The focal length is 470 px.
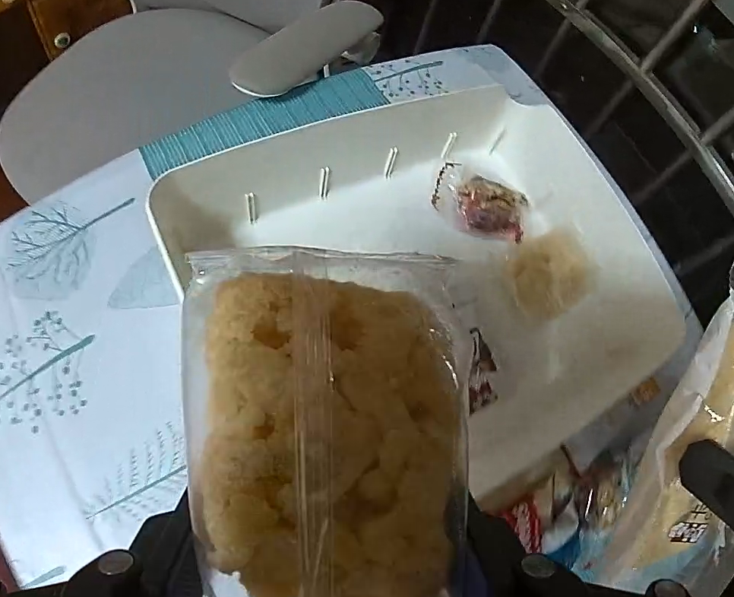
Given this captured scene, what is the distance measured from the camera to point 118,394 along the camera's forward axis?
287 millimetres

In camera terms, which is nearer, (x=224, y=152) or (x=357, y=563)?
(x=357, y=563)

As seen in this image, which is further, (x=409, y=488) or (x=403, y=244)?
(x=403, y=244)

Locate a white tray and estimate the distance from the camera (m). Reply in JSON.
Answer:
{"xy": [325, 175], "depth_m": 0.338}

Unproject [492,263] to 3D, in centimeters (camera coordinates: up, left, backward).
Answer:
(3.0, -10.2, -37.3)

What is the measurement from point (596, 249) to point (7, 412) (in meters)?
0.480

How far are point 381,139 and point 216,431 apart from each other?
0.294 meters

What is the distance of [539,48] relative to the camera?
58.9 cm

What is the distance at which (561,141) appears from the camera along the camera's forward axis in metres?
0.348

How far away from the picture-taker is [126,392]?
289mm

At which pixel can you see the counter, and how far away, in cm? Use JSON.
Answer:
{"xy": [36, 327], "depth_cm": 29.0}

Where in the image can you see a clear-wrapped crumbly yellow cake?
(325, 443)

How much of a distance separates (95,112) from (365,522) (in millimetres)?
722

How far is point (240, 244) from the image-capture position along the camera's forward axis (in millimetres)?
339

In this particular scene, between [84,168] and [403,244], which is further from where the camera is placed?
[84,168]

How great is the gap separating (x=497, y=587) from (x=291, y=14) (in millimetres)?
707

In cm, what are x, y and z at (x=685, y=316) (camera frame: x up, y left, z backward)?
(-0.8, -34.2, -41.7)

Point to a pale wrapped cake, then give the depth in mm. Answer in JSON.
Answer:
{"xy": [545, 273], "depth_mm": 347}

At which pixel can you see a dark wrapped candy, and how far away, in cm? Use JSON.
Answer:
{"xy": [486, 204], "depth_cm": 36.7}

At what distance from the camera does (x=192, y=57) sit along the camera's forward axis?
649 millimetres

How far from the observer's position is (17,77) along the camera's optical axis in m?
0.955

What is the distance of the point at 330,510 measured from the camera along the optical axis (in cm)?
8.0
